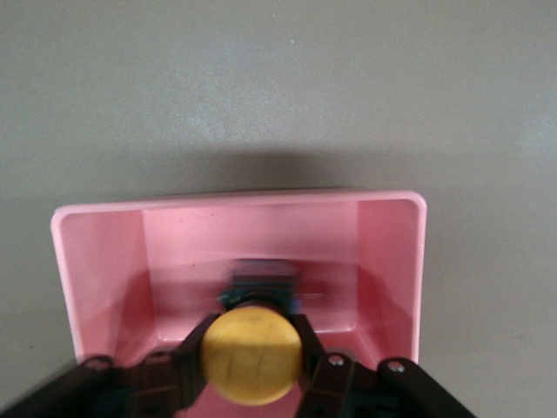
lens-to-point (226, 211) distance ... 0.197 metres
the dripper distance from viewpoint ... Not found
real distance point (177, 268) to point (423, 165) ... 0.159 metres
